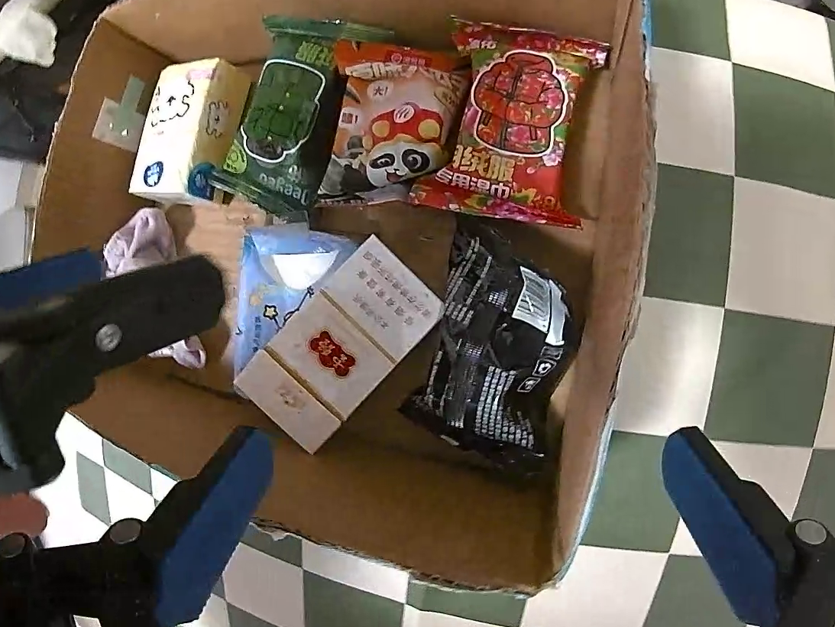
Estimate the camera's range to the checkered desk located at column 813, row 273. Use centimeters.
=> 21.7 cm
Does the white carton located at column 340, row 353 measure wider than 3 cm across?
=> yep
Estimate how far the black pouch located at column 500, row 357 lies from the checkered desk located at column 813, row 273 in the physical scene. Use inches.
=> 7.4 in
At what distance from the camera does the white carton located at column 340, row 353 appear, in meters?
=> 0.228 m
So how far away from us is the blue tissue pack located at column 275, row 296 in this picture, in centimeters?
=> 24.9 cm
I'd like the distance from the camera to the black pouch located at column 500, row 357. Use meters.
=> 0.217 m
